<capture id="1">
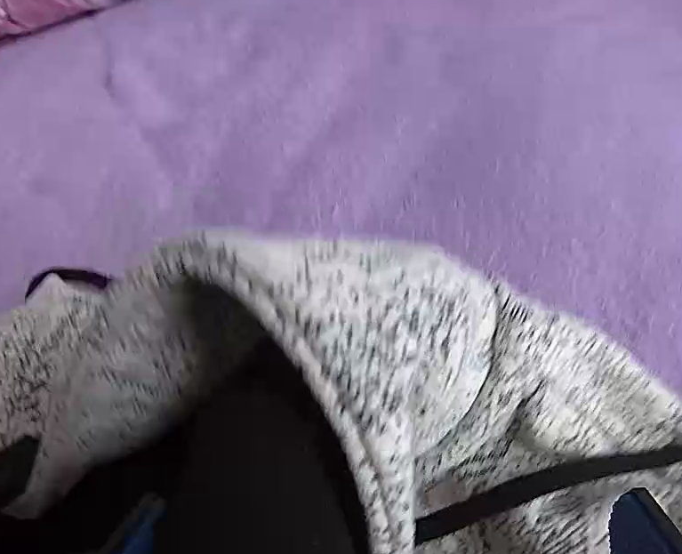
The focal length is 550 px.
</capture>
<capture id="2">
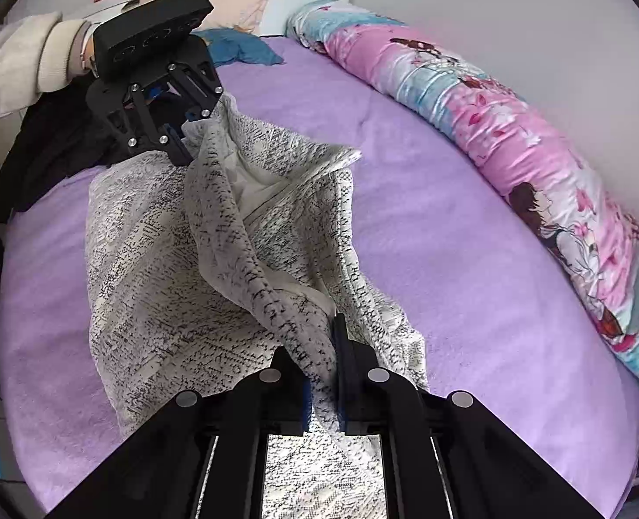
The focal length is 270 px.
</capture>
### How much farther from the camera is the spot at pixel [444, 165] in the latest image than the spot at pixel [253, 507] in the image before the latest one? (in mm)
442 millimeters

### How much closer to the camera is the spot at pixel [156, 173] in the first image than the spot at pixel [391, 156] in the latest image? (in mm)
142 millimeters

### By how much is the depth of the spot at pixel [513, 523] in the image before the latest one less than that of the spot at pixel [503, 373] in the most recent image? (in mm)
131 millimeters

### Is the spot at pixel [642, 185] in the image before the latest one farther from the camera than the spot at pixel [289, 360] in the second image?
yes

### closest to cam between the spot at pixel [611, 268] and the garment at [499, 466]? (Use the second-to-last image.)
the garment at [499, 466]

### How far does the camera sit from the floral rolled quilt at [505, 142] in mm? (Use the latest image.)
464 millimeters

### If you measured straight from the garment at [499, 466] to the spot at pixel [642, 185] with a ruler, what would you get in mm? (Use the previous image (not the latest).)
179 millimeters

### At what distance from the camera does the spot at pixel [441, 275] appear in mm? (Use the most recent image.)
353 millimeters

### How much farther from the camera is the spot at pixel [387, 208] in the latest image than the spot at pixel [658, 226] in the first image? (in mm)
178 millimeters

